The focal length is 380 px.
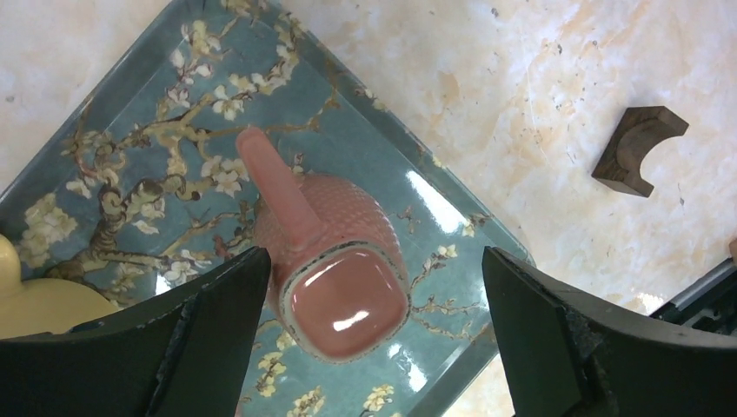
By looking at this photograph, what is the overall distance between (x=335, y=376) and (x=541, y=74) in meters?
0.264

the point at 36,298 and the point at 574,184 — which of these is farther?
the point at 574,184

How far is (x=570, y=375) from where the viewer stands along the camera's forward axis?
84 millimetres

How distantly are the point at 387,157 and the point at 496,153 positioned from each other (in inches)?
3.28

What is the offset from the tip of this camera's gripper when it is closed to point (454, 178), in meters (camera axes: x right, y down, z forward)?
(0.053, -0.039, 0.098)

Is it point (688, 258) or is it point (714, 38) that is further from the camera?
point (688, 258)

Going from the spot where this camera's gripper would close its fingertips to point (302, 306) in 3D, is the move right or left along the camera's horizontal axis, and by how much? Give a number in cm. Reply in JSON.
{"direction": "left", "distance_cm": 2.7}

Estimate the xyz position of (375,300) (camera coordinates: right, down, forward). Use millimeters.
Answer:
(0, 36, 149)

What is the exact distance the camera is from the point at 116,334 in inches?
2.58

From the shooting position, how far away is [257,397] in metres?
0.261

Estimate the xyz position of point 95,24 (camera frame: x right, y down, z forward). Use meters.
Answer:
(-0.149, -0.098, 0.198)

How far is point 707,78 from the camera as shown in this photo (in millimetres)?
300

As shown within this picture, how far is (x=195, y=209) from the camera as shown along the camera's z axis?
22.5 cm

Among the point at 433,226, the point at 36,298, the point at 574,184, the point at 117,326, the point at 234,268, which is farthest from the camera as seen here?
the point at 574,184

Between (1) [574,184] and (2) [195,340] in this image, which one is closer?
(2) [195,340]

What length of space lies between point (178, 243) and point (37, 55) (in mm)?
121

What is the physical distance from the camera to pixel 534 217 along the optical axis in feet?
0.953

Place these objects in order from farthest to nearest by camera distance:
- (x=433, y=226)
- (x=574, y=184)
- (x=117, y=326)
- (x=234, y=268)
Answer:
(x=574, y=184) → (x=433, y=226) → (x=234, y=268) → (x=117, y=326)

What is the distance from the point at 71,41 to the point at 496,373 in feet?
1.212

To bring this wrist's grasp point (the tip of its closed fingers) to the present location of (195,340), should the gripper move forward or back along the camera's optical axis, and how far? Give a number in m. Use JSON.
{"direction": "back", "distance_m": 0.061}

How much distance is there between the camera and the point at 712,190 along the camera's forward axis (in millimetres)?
328

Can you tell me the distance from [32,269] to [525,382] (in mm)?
261

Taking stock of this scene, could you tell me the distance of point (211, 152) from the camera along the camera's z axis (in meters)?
0.221

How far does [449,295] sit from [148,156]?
22.0 centimetres

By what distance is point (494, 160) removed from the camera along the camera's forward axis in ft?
0.892

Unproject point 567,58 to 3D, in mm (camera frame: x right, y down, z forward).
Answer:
(139, -108, 268)

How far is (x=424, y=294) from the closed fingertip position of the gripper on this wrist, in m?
0.139
